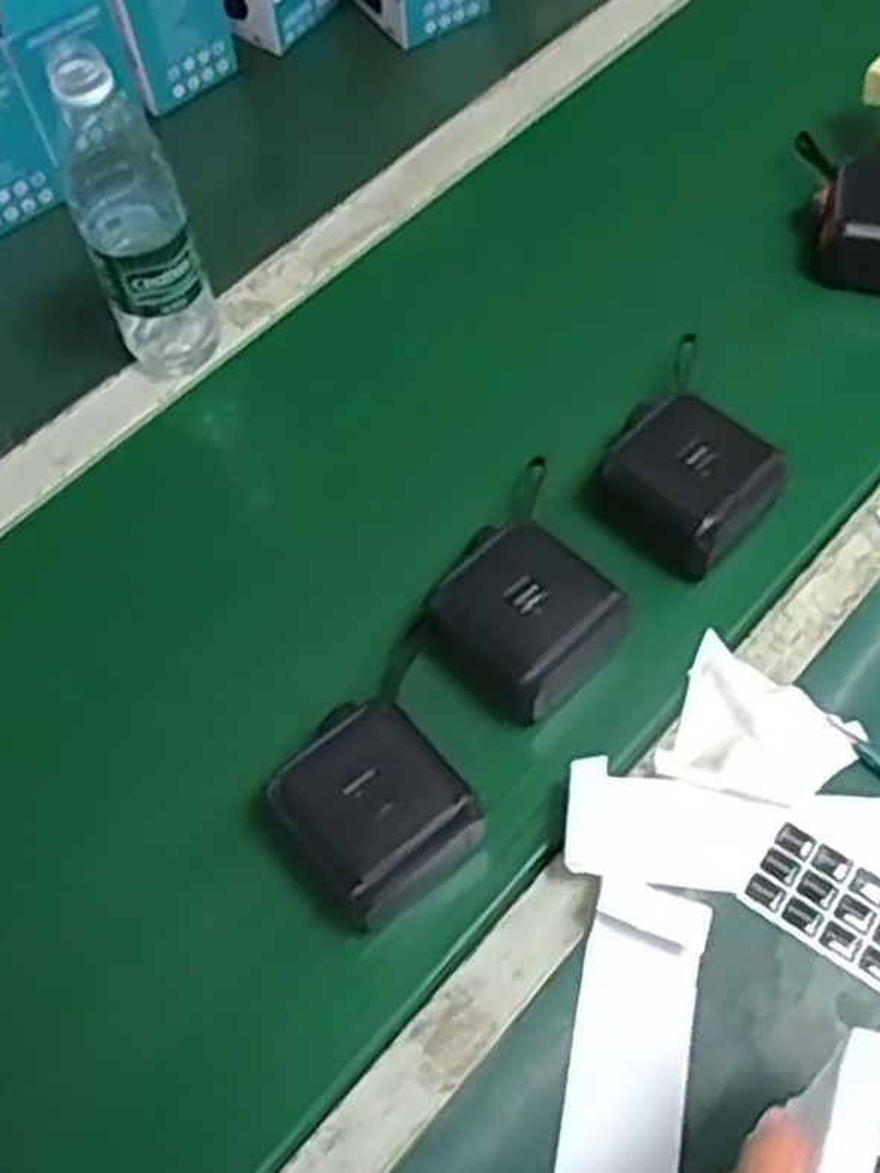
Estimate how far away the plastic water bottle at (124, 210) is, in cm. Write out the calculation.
Opposite edges: (62, 42), (194, 372)
Actual span ≈ 22.0 cm
Span in pixels = sqrt((194 - 62)^2 + (372 - 42)^2) = 355 px
Focal length ≈ 1140 px
Depth = focal length * actual span / span in pixels = 1140 * 22.0 / 355 = 70.6 cm
